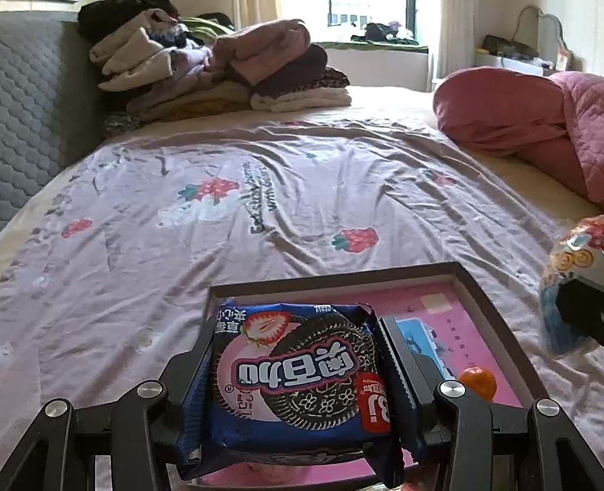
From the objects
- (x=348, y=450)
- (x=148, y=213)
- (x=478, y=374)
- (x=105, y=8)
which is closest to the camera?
(x=348, y=450)

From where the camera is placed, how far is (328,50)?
8.001ft

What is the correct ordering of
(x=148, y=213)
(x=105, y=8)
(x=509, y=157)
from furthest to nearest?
1. (x=105, y=8)
2. (x=509, y=157)
3. (x=148, y=213)

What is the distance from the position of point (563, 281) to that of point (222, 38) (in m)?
1.268

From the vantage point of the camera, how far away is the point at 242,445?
0.245ft

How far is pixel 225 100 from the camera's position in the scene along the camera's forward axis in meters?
1.131

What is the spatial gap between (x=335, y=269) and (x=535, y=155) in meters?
0.663

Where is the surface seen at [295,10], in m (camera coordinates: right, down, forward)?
(-0.066, -2.296, 2.683)

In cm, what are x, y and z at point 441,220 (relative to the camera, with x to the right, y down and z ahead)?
(22.7, -4.1, 51.0)

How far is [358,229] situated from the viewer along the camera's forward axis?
0.499 meters

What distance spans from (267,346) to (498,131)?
874 millimetres

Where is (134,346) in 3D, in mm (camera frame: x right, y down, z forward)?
(-178, 108, 314)

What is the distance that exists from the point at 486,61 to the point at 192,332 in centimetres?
320.9

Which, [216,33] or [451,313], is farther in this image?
[216,33]

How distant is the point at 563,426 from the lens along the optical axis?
0.053m

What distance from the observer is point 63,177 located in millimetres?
725

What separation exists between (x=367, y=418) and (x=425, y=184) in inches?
22.78

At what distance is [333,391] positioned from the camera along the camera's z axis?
0.087 m

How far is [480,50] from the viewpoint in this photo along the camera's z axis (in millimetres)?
2383

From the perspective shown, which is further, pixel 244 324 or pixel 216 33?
pixel 216 33

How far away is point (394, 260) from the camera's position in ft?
1.438

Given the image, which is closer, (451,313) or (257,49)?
(451,313)

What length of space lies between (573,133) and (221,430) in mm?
910
